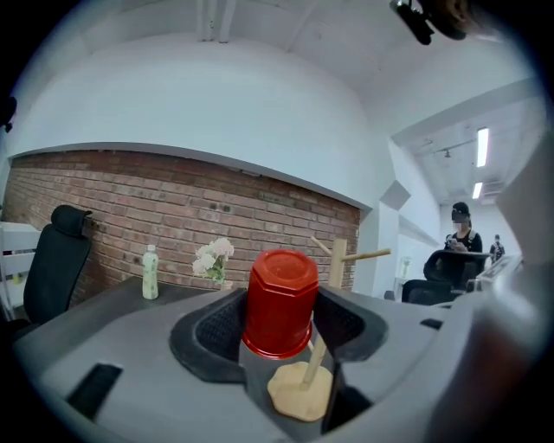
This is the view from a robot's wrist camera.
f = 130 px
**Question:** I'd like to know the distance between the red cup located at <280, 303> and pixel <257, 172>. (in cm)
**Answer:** Approximately 70.3 cm.

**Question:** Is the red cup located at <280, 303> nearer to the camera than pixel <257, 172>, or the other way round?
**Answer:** The red cup located at <280, 303>.

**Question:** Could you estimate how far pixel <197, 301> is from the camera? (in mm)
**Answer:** Approximately 73 mm.

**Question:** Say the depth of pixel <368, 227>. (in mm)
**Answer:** Approximately 954 mm.

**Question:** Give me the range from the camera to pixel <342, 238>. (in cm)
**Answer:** Approximately 95.6 cm.

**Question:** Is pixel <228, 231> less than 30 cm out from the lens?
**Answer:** No.

